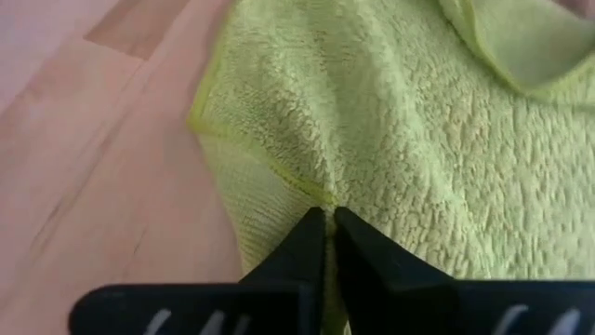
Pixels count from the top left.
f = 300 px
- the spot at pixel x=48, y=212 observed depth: 10.2 cm.
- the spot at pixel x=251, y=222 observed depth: 10.6 cm.
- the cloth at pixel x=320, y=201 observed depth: 10.9 cm.
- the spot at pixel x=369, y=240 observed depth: 7.7 cm.
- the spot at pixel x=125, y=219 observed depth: 10.3 cm.
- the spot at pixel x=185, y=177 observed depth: 11.0 cm.
